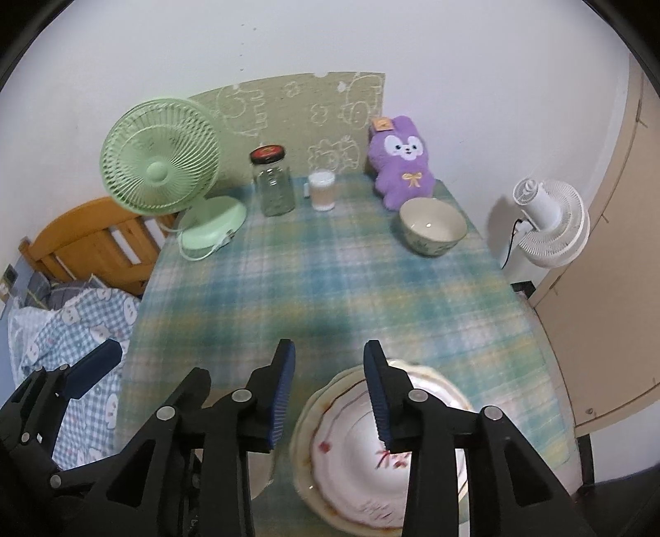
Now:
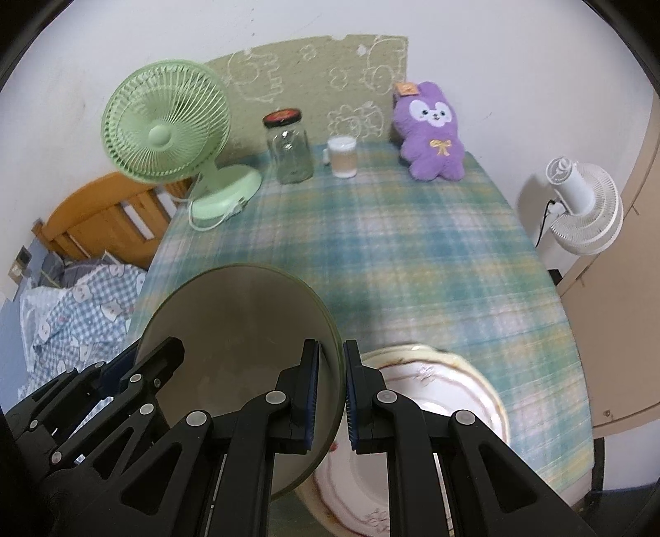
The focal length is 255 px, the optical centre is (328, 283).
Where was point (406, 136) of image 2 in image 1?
[381, 170]
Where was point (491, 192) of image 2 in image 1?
[459, 218]
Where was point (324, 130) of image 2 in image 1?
[304, 164]
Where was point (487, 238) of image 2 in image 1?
[455, 262]
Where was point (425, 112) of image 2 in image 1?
[398, 147]
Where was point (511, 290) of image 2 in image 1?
[477, 308]
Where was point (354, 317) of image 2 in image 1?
[337, 339]
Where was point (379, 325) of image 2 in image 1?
[358, 344]
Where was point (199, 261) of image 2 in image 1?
[192, 290]
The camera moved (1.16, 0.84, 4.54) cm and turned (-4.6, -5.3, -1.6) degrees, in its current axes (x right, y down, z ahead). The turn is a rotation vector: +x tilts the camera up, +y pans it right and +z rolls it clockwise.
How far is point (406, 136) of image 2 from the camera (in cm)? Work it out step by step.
In image 1: (381, 170)
Lens distortion: too large to triangulate
Depth by eye ≈ 42.3 cm
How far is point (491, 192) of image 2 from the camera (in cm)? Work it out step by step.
In image 1: (459, 218)
Lens distortion: too large to triangulate
Depth by eye ≈ 41.8 cm
